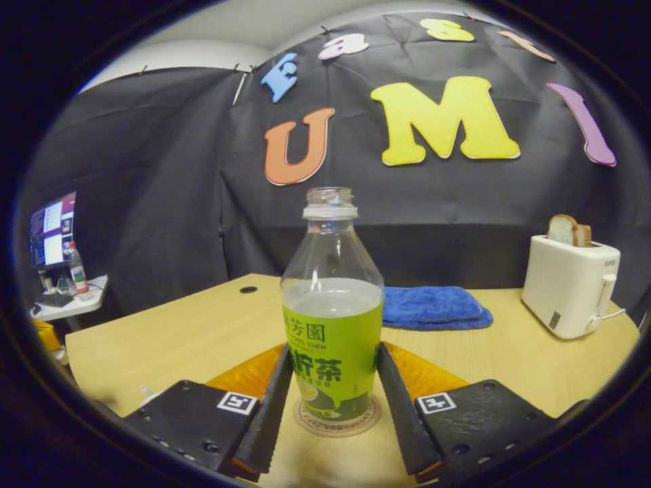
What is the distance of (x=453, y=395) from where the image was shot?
0.055 m

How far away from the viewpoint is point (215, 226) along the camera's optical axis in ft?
3.312

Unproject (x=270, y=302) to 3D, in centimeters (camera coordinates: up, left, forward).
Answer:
(-16.9, 14.3, 52.6)

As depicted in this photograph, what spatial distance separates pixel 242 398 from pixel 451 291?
1.460ft

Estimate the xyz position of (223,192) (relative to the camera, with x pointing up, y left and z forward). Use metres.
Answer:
(0.298, 0.526, 1.003)

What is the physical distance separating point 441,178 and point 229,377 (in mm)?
547

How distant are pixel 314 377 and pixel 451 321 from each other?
308mm

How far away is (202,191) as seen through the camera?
3.141ft

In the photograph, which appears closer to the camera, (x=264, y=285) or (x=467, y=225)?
(x=467, y=225)

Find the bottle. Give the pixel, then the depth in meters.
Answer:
(331, 318), 0.099 meters

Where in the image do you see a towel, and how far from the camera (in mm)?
(435,306), 353 mm

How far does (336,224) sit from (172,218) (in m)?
1.064

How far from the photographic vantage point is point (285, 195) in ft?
2.513

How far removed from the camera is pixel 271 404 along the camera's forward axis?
6.9 cm

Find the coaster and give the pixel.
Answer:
[337, 424]

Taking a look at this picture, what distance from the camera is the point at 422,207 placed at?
0.481 metres

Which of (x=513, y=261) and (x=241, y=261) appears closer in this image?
(x=513, y=261)

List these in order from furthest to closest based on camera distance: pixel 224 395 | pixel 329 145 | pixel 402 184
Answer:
pixel 329 145 > pixel 402 184 > pixel 224 395

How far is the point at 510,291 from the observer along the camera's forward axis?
1.221 ft

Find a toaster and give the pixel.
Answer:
[570,285]

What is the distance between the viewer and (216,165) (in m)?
0.999
